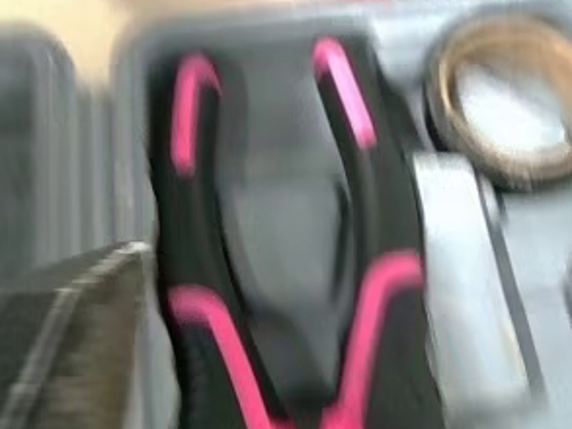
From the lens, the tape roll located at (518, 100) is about 179 mm away.
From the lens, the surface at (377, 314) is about 139 mm away.
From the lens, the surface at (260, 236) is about 166 mm away.
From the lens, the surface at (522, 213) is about 169 mm away.
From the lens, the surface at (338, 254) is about 162 mm away.
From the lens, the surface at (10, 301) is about 72 mm away.
